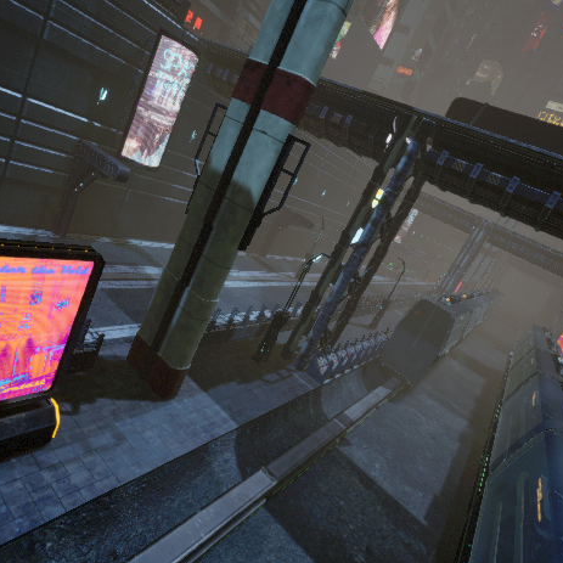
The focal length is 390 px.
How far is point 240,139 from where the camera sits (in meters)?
10.5

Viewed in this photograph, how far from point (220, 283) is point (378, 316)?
20.2m

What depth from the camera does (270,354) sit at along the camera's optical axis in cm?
1849

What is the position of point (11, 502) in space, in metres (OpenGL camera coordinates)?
(-5.32, -4.35, -7.89)

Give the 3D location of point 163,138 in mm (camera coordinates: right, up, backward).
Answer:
(-6754, 8266, -22253)

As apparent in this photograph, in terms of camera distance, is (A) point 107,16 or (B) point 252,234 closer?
(B) point 252,234

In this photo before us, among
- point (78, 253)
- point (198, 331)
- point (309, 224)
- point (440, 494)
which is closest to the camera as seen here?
point (78, 253)

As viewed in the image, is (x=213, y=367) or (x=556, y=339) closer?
(x=213, y=367)

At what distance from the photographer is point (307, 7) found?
9533 mm

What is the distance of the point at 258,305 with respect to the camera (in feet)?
77.2

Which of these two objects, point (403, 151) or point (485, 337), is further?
point (485, 337)

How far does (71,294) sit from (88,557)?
9.87 metres

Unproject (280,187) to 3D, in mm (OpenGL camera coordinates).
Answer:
(-83, 8019, -32942)

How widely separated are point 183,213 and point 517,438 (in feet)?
72.6

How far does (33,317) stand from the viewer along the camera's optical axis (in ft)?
43.5

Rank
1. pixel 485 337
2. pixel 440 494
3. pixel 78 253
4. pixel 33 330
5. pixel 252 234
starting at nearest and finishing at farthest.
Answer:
pixel 78 253 → pixel 252 234 → pixel 33 330 → pixel 440 494 → pixel 485 337

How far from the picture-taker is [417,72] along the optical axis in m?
75.3

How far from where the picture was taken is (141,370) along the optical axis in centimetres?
1260

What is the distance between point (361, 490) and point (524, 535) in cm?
510

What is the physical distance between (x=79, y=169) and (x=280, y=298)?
14.0m

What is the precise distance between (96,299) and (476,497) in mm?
15664

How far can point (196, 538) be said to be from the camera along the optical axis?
9.27 metres

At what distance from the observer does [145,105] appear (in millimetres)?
20452
